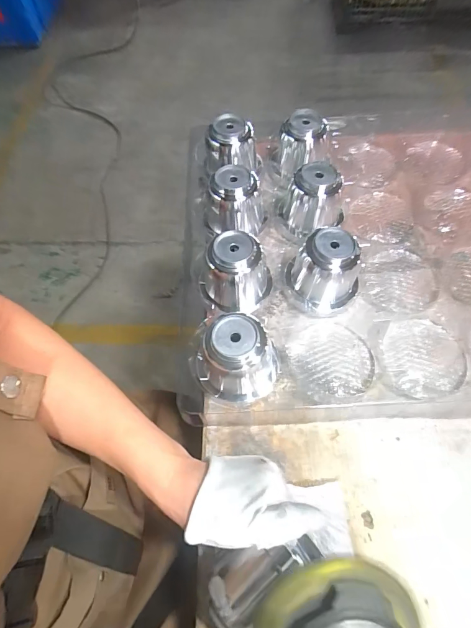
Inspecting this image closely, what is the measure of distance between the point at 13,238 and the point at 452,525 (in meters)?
1.735

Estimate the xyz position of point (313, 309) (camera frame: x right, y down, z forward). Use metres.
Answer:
(0.096, -0.005, 0.433)

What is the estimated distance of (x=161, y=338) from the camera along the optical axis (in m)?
1.240

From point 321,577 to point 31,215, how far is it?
5.852 ft

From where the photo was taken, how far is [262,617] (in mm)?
231

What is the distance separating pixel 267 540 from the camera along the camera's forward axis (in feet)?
0.804

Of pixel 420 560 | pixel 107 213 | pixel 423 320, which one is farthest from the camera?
pixel 107 213

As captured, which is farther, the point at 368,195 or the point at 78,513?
the point at 368,195

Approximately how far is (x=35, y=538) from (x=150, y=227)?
4.372 ft

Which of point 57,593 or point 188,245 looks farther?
point 188,245

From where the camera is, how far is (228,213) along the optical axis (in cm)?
45.9

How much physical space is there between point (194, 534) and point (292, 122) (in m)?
0.500

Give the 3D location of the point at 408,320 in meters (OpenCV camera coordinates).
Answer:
(0.213, 0.008, 0.431)

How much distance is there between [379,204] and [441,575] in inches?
18.02

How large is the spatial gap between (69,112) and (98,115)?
201mm

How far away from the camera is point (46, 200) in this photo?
1615 mm

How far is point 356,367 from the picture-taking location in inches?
15.84

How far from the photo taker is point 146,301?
52.10 inches

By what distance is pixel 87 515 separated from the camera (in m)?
0.322

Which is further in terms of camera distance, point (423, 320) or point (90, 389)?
point (423, 320)

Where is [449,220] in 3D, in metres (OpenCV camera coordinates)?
(0.303, -0.132, 0.498)

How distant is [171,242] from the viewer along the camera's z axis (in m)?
1.442

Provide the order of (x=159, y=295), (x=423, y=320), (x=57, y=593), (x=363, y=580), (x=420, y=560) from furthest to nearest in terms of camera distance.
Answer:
(x=159, y=295) > (x=423, y=320) > (x=420, y=560) > (x=57, y=593) > (x=363, y=580)
